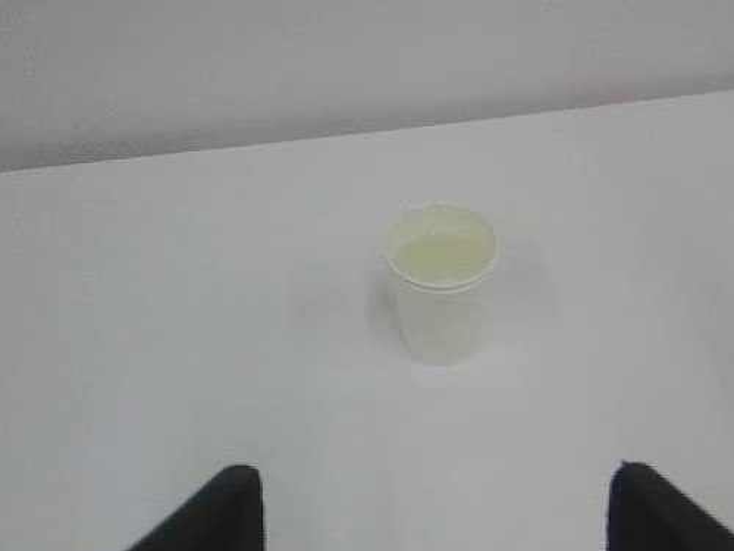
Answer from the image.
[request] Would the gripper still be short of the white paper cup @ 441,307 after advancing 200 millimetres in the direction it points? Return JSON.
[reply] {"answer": true}
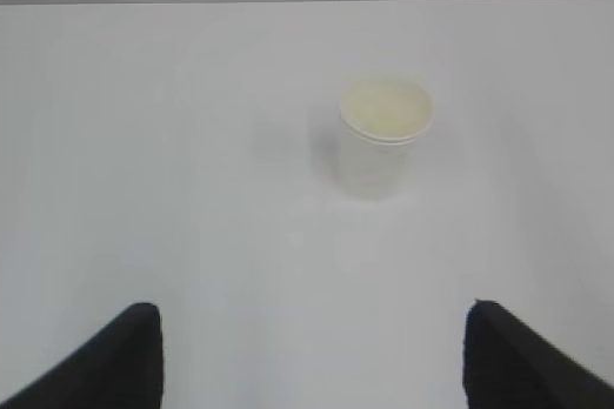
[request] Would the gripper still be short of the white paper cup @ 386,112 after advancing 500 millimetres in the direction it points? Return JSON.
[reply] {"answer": false}
